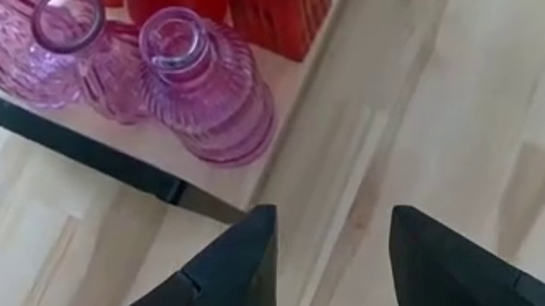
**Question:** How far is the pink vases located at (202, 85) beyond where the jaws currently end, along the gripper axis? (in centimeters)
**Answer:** 14.4 centimeters

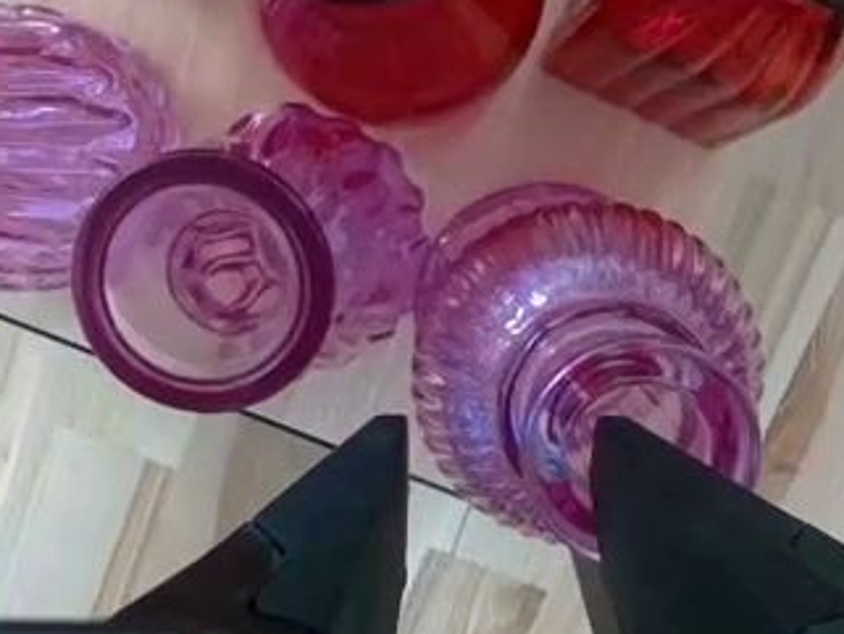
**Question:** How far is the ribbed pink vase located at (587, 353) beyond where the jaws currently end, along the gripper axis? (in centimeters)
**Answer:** 0.6 centimeters

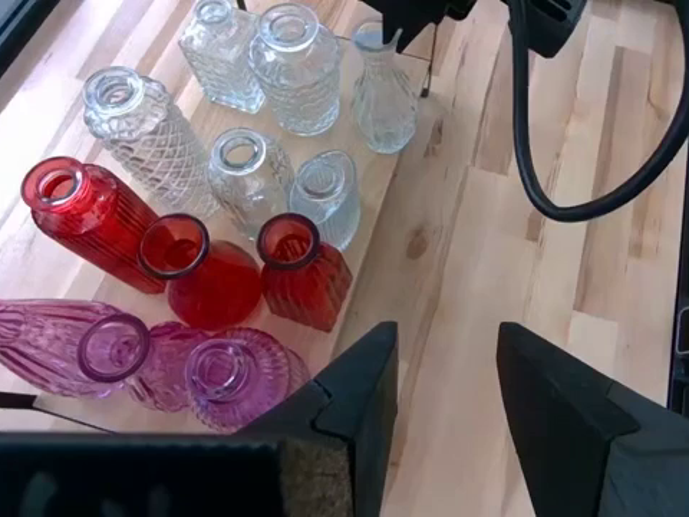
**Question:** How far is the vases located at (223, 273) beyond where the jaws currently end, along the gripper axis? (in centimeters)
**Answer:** 20.2 centimeters

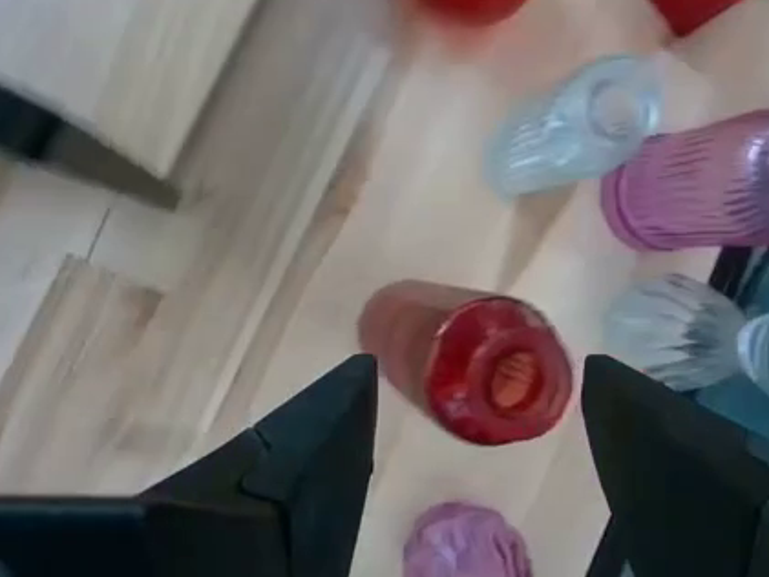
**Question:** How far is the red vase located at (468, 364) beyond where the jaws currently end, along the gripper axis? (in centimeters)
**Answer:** 7.0 centimeters

